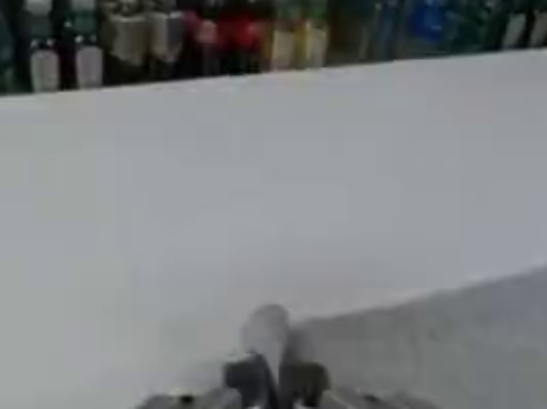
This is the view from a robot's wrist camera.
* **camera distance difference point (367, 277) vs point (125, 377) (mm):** 54
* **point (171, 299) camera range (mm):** 234
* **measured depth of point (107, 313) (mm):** 224
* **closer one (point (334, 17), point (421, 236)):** point (421, 236)
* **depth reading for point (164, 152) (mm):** 304
